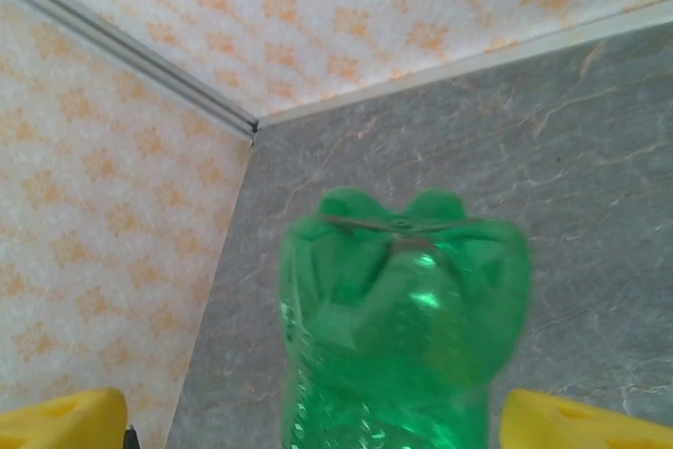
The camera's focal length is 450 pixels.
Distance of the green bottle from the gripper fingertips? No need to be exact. 3 centimeters
